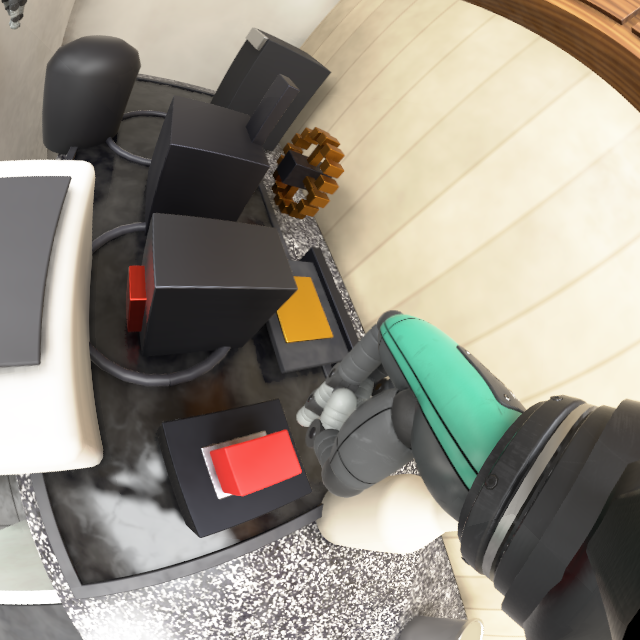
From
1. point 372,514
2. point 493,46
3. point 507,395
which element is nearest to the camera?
point 507,395

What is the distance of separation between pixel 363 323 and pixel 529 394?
37.4 centimetres

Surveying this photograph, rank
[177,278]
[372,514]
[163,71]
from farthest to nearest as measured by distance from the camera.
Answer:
[163,71], [372,514], [177,278]

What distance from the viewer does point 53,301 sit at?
0.142 metres

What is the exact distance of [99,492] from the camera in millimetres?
205

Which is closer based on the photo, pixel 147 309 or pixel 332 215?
pixel 147 309

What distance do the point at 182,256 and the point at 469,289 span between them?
17.07 inches

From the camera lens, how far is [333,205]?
67.8 cm

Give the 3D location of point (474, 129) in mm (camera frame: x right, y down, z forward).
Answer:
(285, -351, 391)

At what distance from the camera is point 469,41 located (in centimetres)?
33.8

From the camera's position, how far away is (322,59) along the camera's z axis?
2.196 ft

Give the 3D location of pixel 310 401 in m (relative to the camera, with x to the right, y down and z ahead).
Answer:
(-0.006, 0.050, 0.172)

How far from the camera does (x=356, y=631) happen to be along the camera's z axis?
0.868 ft

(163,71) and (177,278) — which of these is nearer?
(177,278)

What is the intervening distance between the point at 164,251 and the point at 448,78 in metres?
0.624

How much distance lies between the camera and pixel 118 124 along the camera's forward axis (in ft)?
1.335

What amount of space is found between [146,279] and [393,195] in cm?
49.2

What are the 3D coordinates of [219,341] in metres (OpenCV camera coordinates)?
(-0.132, 0.028, 0.360)

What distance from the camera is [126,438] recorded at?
0.840ft

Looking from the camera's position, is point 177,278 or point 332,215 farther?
point 332,215

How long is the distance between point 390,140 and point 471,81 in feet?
0.757

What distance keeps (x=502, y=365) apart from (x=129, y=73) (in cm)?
85.1

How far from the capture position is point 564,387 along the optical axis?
318 mm
